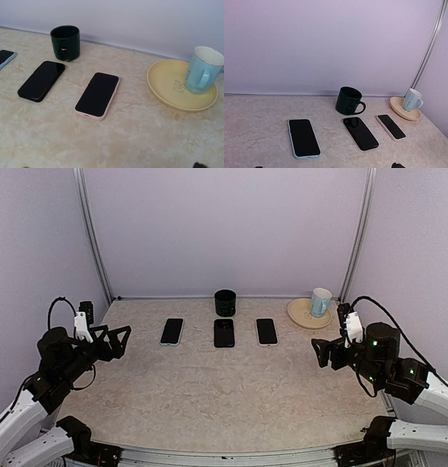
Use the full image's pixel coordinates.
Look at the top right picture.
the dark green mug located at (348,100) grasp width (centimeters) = 11.3
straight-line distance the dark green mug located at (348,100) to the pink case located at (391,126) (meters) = 0.220
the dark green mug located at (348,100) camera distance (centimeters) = 54.4
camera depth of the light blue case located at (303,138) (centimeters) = 42.0
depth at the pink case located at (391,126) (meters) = 0.574
